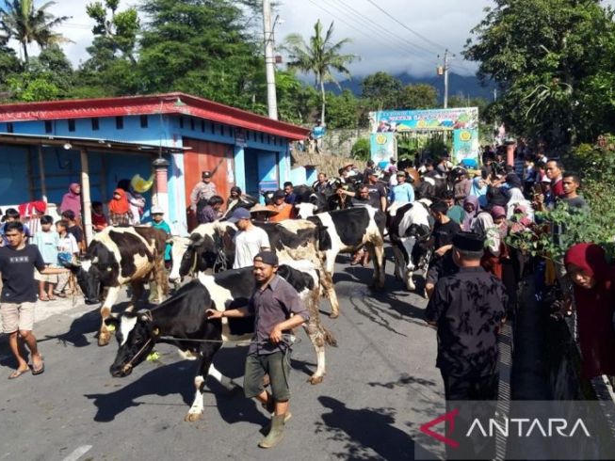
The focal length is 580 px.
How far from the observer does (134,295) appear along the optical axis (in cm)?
940

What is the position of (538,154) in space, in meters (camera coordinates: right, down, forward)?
(7.24, -2.38, 18.09)

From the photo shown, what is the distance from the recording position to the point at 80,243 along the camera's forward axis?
11269mm

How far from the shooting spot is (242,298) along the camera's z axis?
20.0 ft

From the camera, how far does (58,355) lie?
8.17 m

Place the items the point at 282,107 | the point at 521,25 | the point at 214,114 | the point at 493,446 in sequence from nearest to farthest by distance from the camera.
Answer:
the point at 493,446 → the point at 214,114 → the point at 521,25 → the point at 282,107

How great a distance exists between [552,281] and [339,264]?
5.86 metres

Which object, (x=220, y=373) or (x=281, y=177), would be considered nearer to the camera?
(x=220, y=373)

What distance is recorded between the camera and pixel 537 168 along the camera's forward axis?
50.7 ft

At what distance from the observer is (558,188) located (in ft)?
27.2

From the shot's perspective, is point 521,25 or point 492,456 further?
point 521,25

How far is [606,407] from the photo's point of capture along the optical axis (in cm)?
404

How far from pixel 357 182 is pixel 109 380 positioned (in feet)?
35.6

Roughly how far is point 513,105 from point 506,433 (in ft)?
62.4

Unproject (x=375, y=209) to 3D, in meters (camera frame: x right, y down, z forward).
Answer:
(1.25, -0.39, 10.65)

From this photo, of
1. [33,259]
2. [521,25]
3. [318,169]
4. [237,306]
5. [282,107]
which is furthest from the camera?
[282,107]

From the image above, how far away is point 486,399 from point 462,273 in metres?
0.94

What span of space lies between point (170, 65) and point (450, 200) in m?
22.2

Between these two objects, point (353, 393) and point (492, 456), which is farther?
point (353, 393)

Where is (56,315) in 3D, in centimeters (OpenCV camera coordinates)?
(-432, 147, 996)

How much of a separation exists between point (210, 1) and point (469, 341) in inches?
1164

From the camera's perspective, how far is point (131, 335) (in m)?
5.39

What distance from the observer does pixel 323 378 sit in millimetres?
6570
